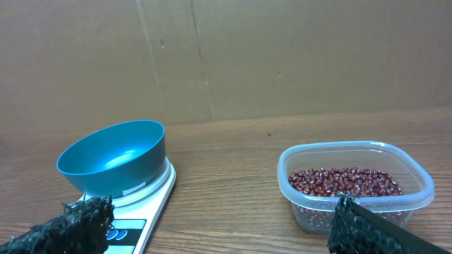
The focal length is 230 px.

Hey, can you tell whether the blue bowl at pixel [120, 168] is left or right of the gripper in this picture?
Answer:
left
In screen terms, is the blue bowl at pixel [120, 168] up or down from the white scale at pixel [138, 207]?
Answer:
up
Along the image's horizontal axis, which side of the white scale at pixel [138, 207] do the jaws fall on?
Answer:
right
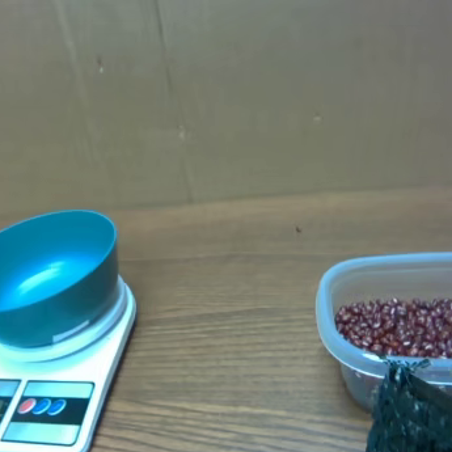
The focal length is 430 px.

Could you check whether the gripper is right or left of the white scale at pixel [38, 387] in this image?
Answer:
right
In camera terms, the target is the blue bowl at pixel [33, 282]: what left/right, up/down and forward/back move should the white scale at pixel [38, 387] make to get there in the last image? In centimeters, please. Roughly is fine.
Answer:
left: 4 centimeters, then up: 8 centimeters, then forward: 11 centimeters
